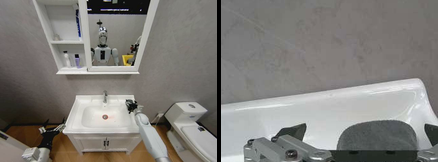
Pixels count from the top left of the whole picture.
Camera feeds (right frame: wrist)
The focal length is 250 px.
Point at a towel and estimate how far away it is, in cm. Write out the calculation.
Position in the image: (377, 136)
Opposite edges: (340, 135), (415, 135)
Size in pixels = 415 - 340 = 75 px
Actual size ≈ 8.1 cm
Depth = focal length * actual size / size in pixels = 250 * 8.1 / 75 = 27.0 cm
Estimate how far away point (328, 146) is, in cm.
31.3
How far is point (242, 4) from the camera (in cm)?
30.2
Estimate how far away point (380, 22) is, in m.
0.324
